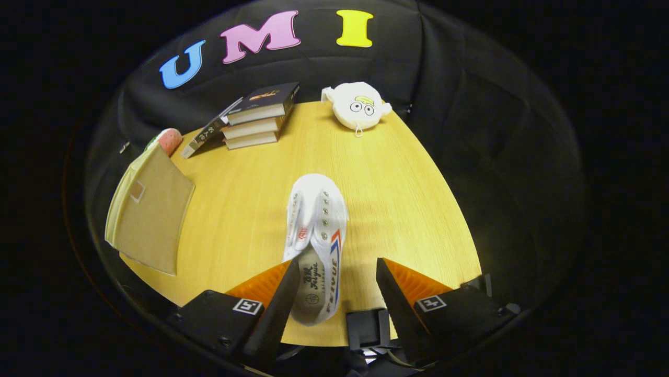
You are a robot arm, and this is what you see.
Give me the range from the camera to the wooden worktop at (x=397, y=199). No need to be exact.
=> 291 millimetres
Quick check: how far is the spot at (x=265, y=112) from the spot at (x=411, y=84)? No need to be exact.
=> 783 millimetres
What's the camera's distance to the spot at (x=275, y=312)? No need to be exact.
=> 69 millimetres
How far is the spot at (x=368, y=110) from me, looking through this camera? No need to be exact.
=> 379 millimetres
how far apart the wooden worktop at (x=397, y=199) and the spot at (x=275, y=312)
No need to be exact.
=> 271 millimetres
